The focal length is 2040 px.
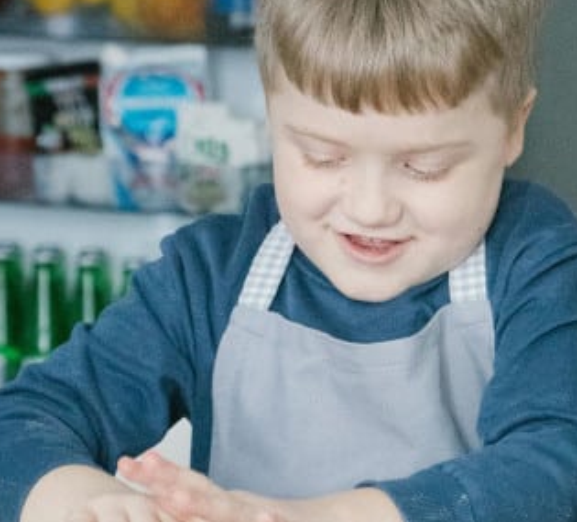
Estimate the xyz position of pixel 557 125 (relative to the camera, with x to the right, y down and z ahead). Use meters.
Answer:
(0.36, -0.18, 2.71)

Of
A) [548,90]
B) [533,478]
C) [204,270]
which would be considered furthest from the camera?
[548,90]

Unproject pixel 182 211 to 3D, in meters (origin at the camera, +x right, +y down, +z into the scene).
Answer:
(-0.16, -0.07, 3.05)

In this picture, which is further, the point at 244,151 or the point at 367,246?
the point at 244,151

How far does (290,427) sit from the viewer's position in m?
1.46

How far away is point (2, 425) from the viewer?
1386 mm

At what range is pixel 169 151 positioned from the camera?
122 inches

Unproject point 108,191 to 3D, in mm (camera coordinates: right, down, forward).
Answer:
(-279, -108, 3161)

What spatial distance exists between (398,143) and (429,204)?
2.3 inches

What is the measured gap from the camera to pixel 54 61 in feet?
10.6

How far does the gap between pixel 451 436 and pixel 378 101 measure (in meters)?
0.29

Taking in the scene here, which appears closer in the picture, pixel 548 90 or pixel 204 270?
pixel 204 270

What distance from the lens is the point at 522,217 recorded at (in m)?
1.48

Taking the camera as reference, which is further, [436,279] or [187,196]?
[187,196]

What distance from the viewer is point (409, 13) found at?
1303mm

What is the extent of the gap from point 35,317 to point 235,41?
1.91 ft

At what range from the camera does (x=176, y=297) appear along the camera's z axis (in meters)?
1.51

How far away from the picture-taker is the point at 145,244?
3.30 meters

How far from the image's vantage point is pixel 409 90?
1.29m

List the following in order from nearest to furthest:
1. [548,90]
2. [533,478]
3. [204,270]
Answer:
1. [533,478]
2. [204,270]
3. [548,90]

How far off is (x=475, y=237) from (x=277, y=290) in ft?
0.59

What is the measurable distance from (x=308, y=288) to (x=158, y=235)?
1800mm
